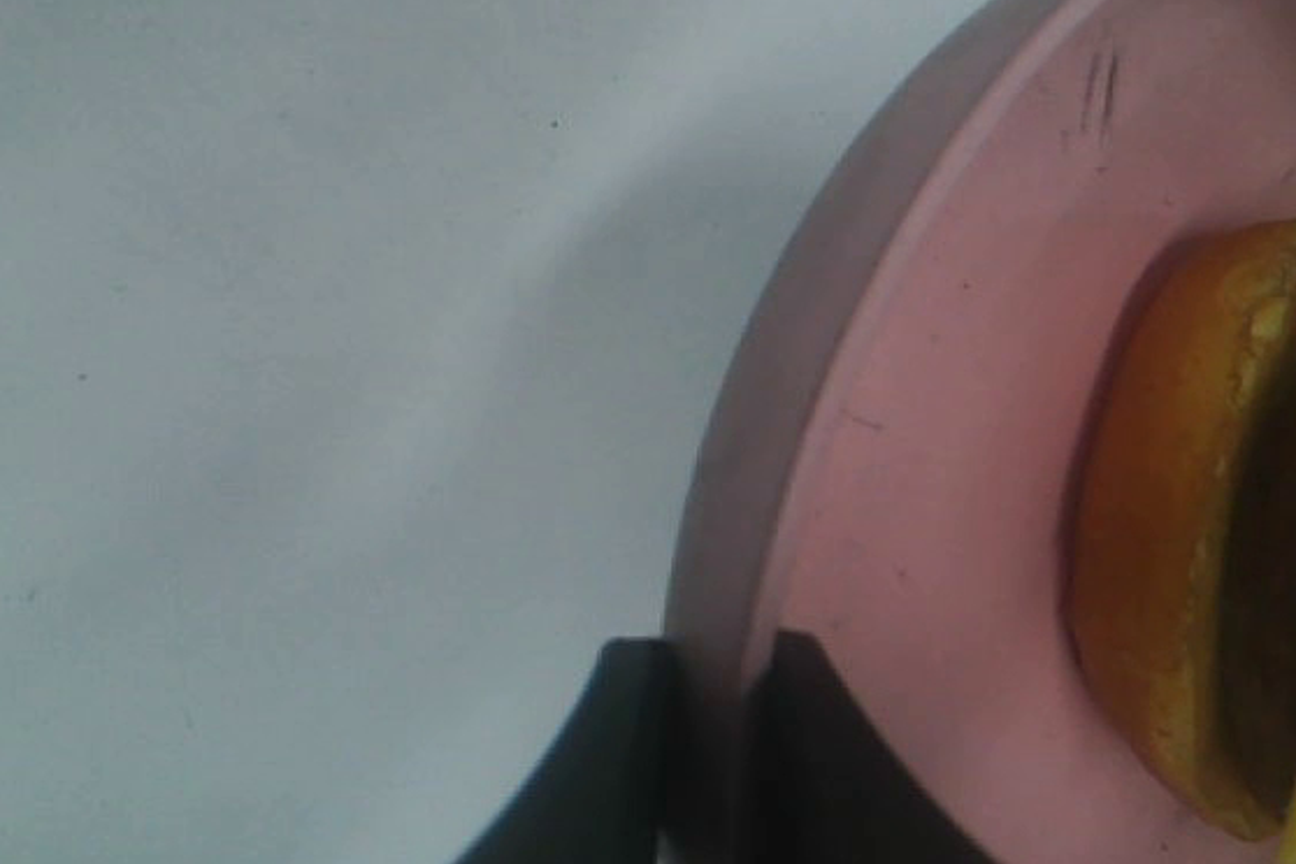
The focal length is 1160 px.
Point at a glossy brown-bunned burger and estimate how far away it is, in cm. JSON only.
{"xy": [1241, 537], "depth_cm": 15.8}
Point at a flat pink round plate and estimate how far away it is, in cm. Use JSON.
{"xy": [937, 488], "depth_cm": 15.4}
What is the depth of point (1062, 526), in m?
0.17
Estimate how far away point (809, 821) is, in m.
0.08
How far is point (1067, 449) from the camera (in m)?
0.17
